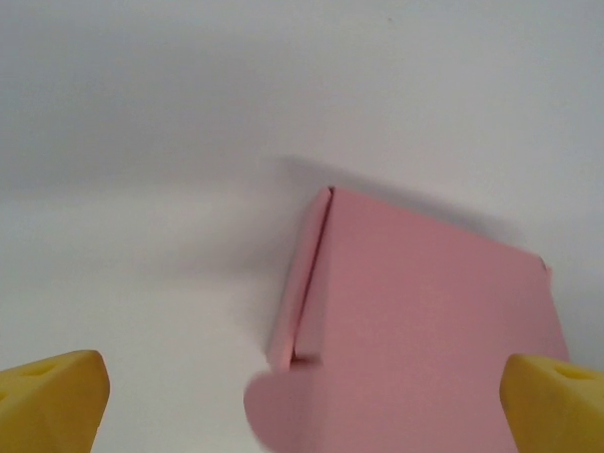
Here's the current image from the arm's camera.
**Question:** How far into the scene is the surface at (x=575, y=241), counting from the camera?
A. 19 inches B. 12 inches
**Answer:** B

**Question:** What's the depth of the surface at (x=589, y=122) in this frame?
A. 22 inches B. 37 inches C. 13 inches
**Answer:** C

**Question:** The surface at (x=19, y=443) is how far from the camera?
A. 2 inches B. 3 inches
**Answer:** B

**Question:** The surface at (x=565, y=141) and the surface at (x=184, y=181): which is further from the camera?
A. the surface at (x=565, y=141) B. the surface at (x=184, y=181)
**Answer:** A

